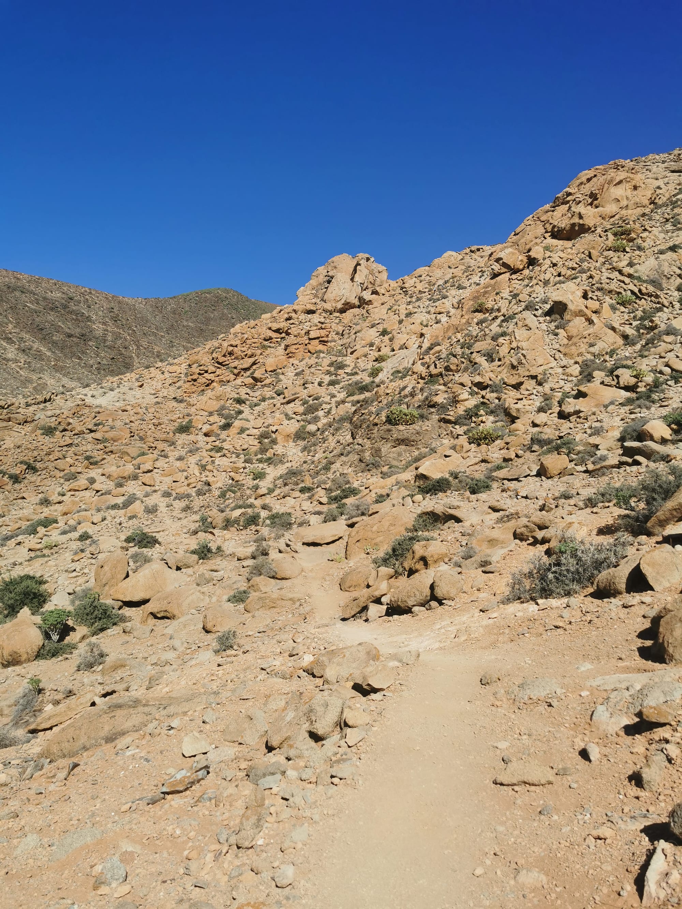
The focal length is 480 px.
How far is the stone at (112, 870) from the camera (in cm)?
387.1
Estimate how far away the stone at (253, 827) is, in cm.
416.4
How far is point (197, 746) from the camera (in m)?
5.48
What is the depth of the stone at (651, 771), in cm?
344.5
